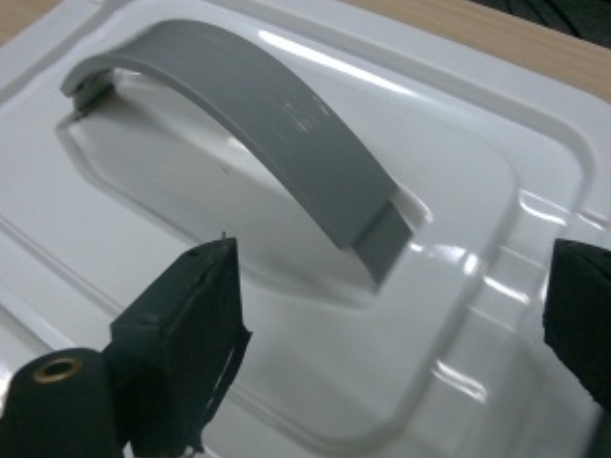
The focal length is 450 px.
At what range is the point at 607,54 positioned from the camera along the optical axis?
317 mm

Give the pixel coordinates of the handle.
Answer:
(257, 121)

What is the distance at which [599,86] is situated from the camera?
304mm

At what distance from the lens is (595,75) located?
31.0 centimetres

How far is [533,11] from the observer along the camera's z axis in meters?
1.252

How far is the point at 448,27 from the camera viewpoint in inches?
13.95

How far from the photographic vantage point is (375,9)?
377 mm

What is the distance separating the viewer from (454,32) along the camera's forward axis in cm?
35.1
